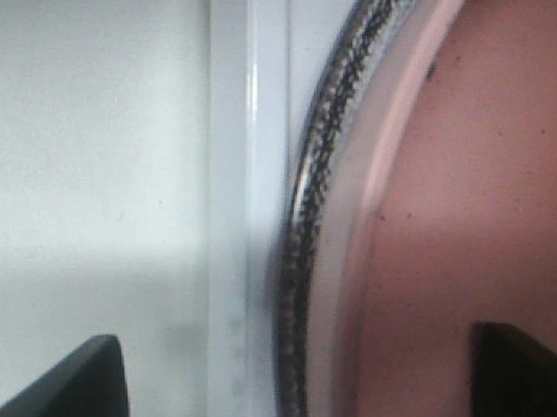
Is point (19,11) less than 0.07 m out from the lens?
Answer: no
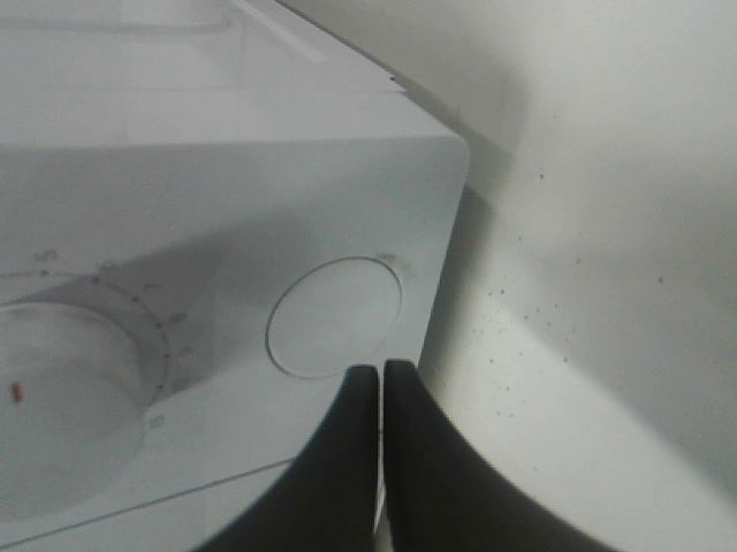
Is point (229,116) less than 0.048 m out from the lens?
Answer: no
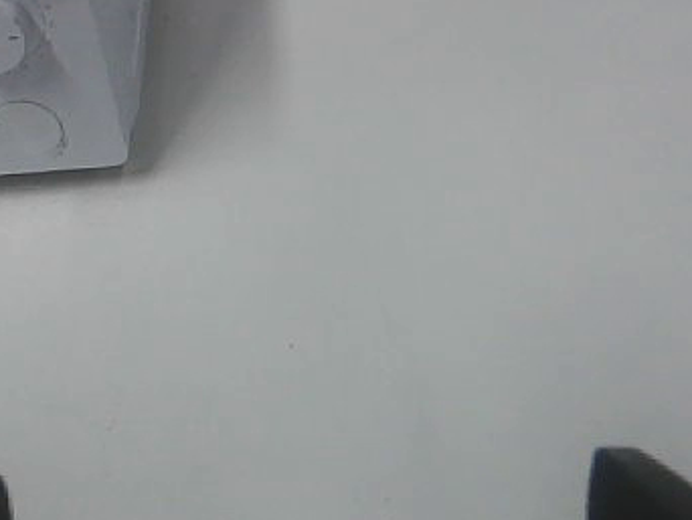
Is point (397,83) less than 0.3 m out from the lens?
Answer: no
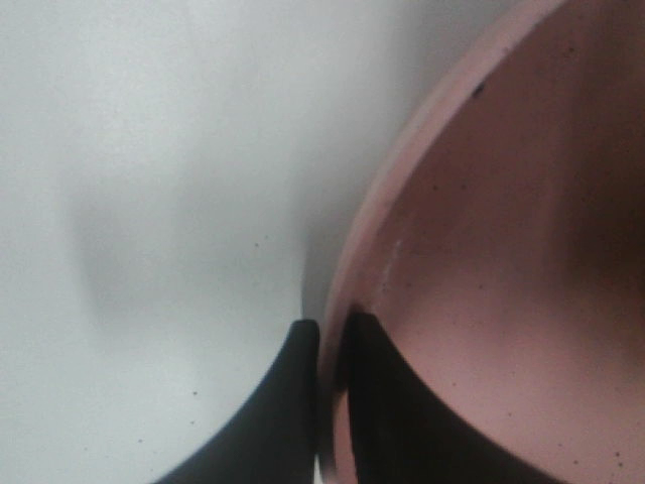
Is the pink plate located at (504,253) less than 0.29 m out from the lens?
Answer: yes
